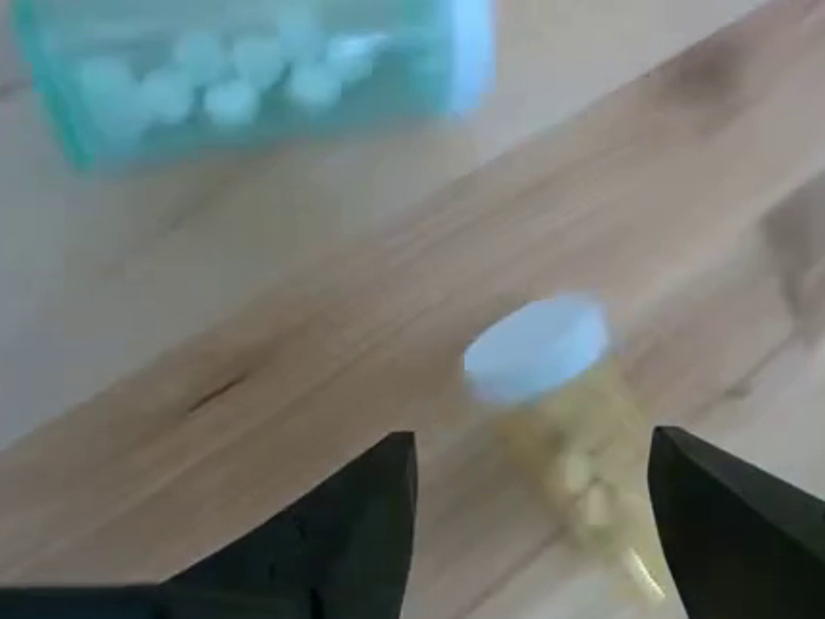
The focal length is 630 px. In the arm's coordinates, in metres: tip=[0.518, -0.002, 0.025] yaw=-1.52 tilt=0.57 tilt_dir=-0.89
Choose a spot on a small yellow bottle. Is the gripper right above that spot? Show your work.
Small yellow bottle: pixel (565, 419)
Where the gripper would land: (474, 436)
Error right in the picture ≈ 0.021 m
Error up in the picture ≈ 0.003 m
Picture right, in the arm's axes = (cos(yaw), sin(yaw)) = (cos(-1.52), sin(-1.52)) = (0.051, -0.999)
Picture up, in the arm's axes = (-sin(yaw), cos(yaw)) = (0.999, 0.051)
Move = error right × picture right + error up × picture up = 0.021 × (0.051, -0.999) + 0.003 × (0.999, 0.051) = (0.004, -0.021) m
Goal = tip + move = (0.518, -0.002) + (0.004, -0.021) = (0.522, -0.023) m
Length of the move = √(0.004² + (-0.021)²) = 0.021 m
Lined up (within 0.02 m)? 0.021 ≥ 0.02, so no
